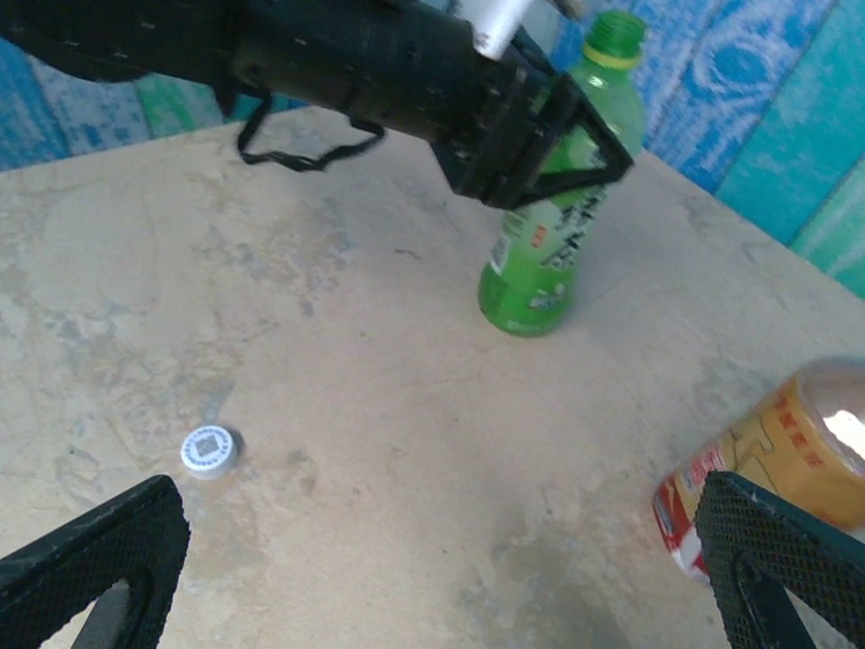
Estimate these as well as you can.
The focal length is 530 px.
(1) If this photo were mirrored side-to-side, on which side of centre would the yellow-green cap at [614, 41] be: left or right?
Solution: left
(2) Imagine arms parked at each side of the frame. Which arm, left or right, would need to stretch less to reach the yellow-green cap at [614, 41]?
Solution: right
(3) Scanning the photo from top to bottom, do you reach the yellow-green cap at [614, 41] before the bottle at [527, 277]?
Solution: yes
